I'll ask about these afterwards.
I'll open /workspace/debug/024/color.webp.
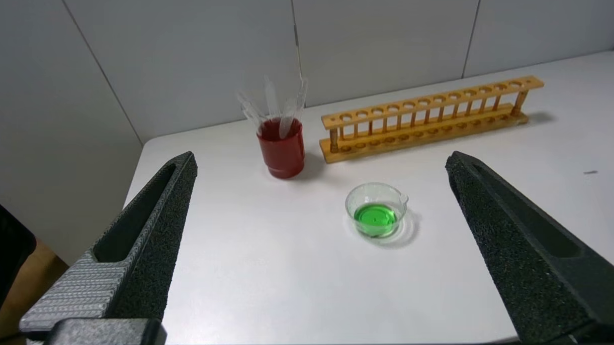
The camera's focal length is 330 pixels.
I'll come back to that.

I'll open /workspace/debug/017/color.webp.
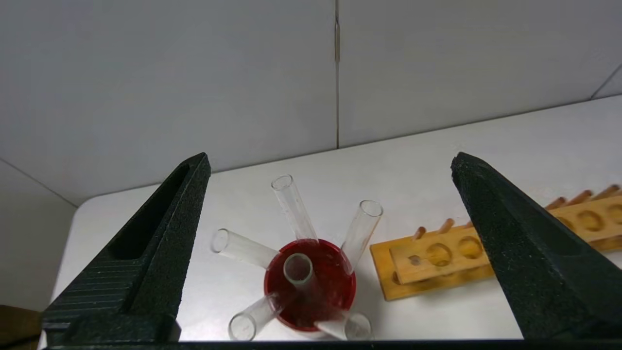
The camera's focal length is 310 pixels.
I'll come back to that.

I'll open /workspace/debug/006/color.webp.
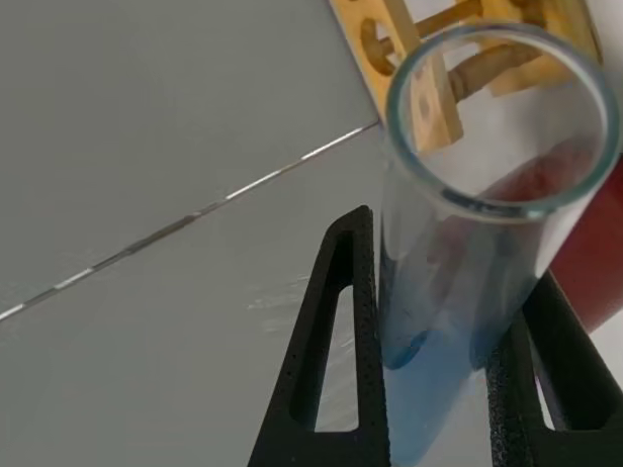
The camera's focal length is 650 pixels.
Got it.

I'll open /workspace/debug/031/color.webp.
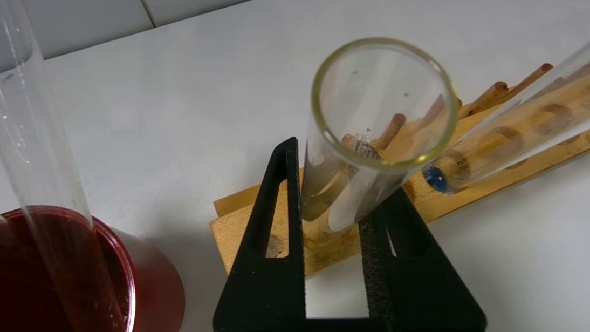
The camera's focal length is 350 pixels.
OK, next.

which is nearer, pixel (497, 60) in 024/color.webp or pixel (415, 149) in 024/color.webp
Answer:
pixel (415, 149) in 024/color.webp
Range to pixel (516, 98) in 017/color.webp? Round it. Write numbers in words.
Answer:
forty-four centimetres
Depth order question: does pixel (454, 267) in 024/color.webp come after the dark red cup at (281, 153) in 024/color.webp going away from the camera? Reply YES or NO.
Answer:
NO
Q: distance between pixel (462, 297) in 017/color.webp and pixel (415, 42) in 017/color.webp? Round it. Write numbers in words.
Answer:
twenty-eight centimetres
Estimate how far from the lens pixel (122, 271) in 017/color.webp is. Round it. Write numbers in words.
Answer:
seven centimetres
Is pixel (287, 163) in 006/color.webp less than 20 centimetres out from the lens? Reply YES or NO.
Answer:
NO
